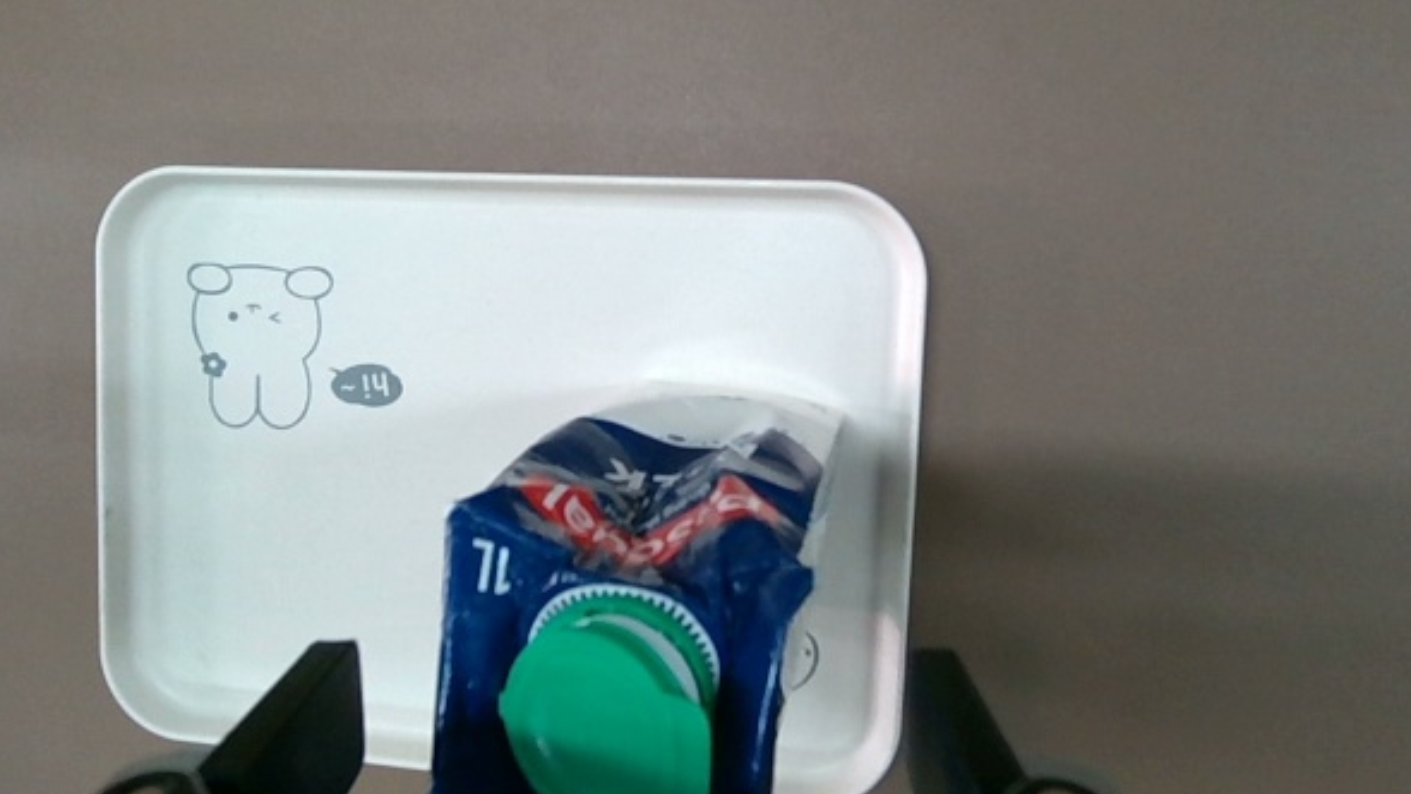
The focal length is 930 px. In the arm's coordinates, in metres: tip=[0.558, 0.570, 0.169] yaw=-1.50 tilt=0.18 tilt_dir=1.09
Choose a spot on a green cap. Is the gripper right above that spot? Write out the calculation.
Green cap: pixel (608, 699)
Where the gripper would land: (645, 670)
Gap right in the image ≈ 0.004 m
Gap up in the image ≈ 0.013 m (as if seen from straight overhead; perspective puts the point's pixel below the landing spot)
Image right, in the arm's axes = (cos(yaw), sin(yaw)) = (cos(-1.50), sin(-1.50)) = (0.071, -0.997)
Image up, in the arm's axes = (-sin(yaw), cos(yaw)) = (0.997, 0.071)
Move = gap right × image right + gap up × image up = 0.004 × (0.071, -0.997) + 0.013 × (0.997, 0.071) = (0.013, -0.003) m
Goal = tip + move = (0.558, 0.570) + (0.013, -0.003) = (0.571, 0.567) m
Distance to move = √(0.013² + (-0.003)²) = 0.013 m
Lined up (within 0.02 m)? 0.013 < 0.02, so yes
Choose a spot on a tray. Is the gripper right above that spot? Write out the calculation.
Tray: pixel (442, 315)
Where the gripper would land: (645, 670)
Gap right in the image ≈ -0.110 m
Gap up in the image ≈ 0.064 m
Image right, in the arm's axes = (cos(yaw), sin(yaw)) = (cos(-1.50), sin(-1.50)) = (0.071, -0.997)
Image up, in the arm's axes = (-sin(yaw), cos(yaw)) = (0.997, 0.071)
Move = gap right × image right + gap up × image up = -0.110 × (0.071, -0.997) + 0.064 × (0.997, 0.071) = (0.056, 0.114) m
Goal = tip + move = (0.558, 0.570) + (0.056, 0.114) = (0.614, 0.684) m
Distance to move = √(0.056² + 0.114²) = 0.127 m
Lined up (within 0.02 m)? 0.127 ≥ 0.02, so no
